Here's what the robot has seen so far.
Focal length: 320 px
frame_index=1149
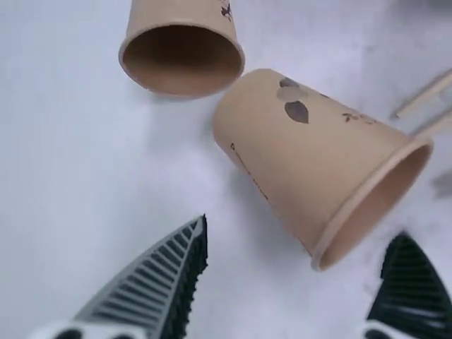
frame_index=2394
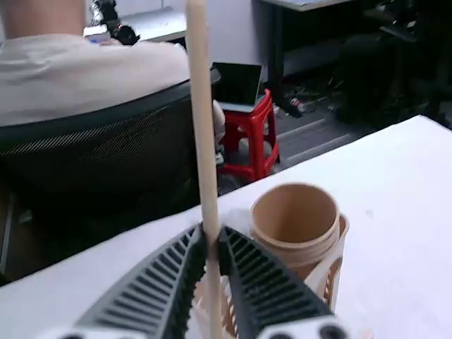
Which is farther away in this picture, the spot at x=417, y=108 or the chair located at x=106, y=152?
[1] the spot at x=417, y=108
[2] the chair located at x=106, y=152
1
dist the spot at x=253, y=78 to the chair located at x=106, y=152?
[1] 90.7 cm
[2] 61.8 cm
1
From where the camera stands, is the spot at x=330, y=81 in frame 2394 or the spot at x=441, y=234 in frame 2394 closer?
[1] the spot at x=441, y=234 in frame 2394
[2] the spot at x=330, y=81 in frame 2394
1
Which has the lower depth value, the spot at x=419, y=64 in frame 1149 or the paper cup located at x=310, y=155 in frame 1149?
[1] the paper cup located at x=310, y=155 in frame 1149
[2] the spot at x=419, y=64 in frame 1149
1
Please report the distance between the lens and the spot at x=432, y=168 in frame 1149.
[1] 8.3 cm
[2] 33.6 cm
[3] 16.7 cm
3
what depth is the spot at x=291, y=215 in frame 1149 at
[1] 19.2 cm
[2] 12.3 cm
2
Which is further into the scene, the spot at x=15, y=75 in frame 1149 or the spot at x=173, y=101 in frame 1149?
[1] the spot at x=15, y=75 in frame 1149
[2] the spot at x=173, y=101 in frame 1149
1
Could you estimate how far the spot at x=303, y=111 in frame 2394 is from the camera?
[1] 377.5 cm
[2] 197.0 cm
2
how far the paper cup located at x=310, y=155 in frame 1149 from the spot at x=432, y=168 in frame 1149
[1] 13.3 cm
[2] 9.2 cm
2
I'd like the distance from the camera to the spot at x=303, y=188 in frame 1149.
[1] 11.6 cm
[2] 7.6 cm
1
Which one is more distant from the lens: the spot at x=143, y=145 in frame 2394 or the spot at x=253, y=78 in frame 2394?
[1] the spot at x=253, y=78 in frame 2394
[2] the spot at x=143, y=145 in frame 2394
1
